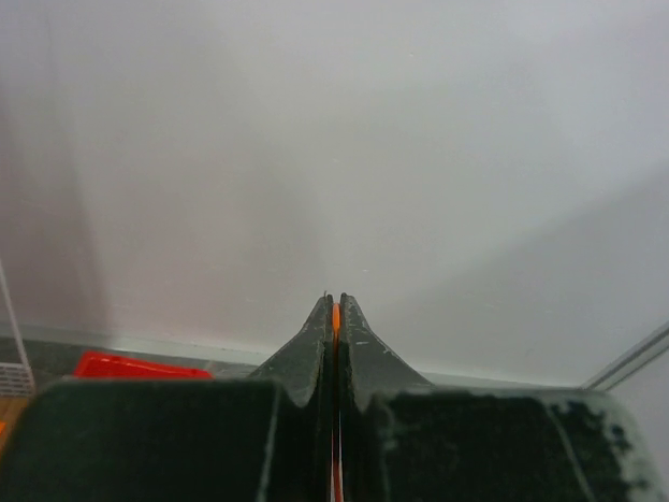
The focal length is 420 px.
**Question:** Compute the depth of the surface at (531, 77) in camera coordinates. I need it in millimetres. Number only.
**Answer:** 413

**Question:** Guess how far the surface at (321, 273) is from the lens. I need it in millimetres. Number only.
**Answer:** 568

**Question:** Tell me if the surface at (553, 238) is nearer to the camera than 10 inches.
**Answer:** Nope.

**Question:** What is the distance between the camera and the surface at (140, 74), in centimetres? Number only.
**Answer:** 37.8

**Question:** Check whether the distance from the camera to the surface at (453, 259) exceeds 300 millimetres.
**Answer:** Yep.

